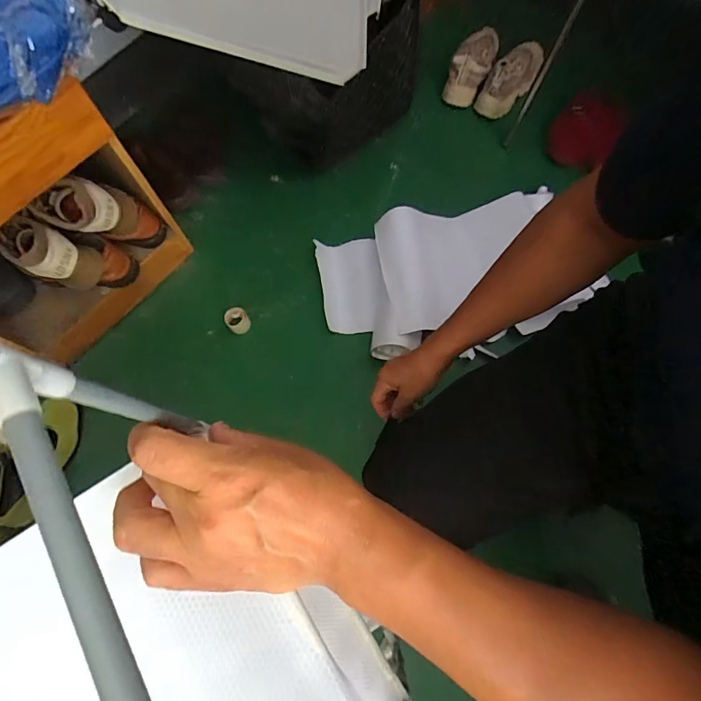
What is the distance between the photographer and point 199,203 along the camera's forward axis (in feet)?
3.472

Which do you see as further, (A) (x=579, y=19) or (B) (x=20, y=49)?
(A) (x=579, y=19)

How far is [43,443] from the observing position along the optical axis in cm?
13.1

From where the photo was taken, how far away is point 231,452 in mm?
229

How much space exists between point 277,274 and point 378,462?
0.547 meters

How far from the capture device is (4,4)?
0.416 meters

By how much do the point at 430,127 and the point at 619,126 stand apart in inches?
18.42

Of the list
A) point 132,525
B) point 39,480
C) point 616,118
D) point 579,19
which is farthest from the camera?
point 616,118

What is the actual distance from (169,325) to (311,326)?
368mm

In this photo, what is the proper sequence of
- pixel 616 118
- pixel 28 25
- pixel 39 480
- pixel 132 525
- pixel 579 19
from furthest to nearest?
1. pixel 616 118
2. pixel 579 19
3. pixel 28 25
4. pixel 132 525
5. pixel 39 480

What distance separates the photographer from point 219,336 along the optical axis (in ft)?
3.484

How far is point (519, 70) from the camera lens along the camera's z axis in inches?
43.37

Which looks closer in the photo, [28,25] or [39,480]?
[39,480]

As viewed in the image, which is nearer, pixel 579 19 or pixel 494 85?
pixel 579 19

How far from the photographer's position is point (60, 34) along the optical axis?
1.538 feet

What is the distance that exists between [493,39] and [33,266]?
4.193 ft

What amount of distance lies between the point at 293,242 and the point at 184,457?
32.11 inches

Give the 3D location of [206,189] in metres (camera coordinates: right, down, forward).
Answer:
(-0.366, -0.408, 1.056)

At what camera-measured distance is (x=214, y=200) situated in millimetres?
1072

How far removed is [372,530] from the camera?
9.19 inches

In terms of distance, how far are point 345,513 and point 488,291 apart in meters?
0.352

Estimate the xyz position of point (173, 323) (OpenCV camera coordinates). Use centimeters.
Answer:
(-43.4, -6.6, 101.8)

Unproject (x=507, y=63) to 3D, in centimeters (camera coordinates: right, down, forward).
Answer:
(41.0, -75.1, 108.8)
